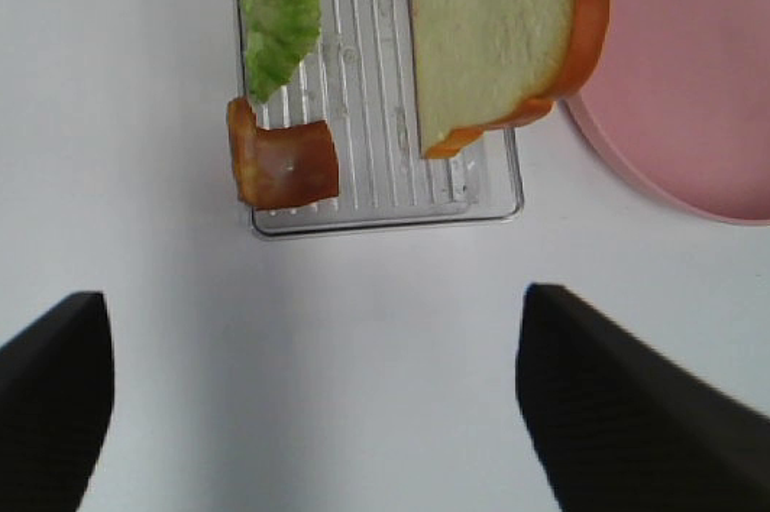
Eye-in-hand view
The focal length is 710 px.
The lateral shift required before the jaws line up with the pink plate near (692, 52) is 232 mm to the right.
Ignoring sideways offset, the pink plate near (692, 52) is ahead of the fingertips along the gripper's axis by 320 mm.
